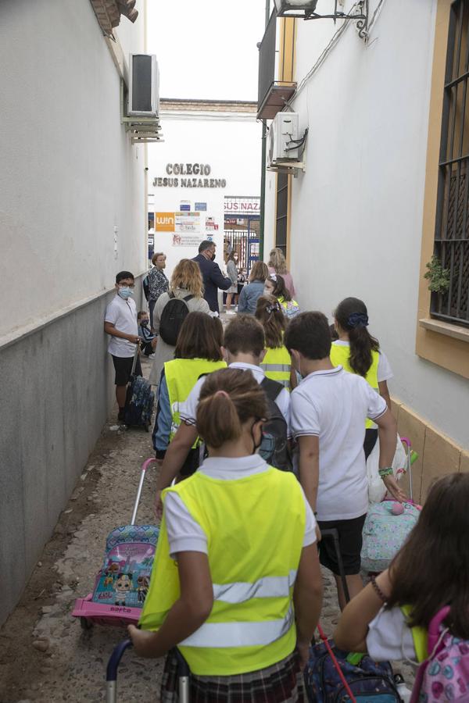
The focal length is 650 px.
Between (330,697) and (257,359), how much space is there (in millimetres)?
1495

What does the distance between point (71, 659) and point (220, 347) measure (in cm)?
182

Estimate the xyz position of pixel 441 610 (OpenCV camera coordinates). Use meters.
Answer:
(0.48, 0.60, 1.51)

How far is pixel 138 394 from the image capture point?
7.43 m

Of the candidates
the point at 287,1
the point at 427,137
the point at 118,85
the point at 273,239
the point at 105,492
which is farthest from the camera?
the point at 273,239

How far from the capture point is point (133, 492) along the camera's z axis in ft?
18.9

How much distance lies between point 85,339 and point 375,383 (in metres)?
3.21

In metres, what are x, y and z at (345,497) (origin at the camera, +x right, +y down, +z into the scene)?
(0.51, 0.68, 3.01)

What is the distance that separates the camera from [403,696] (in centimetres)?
254

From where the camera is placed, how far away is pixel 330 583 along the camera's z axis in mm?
4242

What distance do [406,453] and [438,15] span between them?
3157 millimetres

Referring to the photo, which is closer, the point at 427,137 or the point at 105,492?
the point at 427,137

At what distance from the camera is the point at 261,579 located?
71.7 inches

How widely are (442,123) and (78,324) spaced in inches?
132

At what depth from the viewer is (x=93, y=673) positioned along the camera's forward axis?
320 cm

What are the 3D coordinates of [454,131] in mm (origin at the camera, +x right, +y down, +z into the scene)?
(1522, -1522, 4523)

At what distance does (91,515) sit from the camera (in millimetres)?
5180

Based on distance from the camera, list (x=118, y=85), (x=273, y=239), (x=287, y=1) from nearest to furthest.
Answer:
(x=287, y=1) → (x=118, y=85) → (x=273, y=239)

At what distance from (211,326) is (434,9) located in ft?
9.80

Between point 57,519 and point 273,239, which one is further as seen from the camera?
point 273,239

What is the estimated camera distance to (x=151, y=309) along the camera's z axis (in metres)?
11.6

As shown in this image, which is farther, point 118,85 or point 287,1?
point 118,85

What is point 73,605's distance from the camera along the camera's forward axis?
3.80 metres
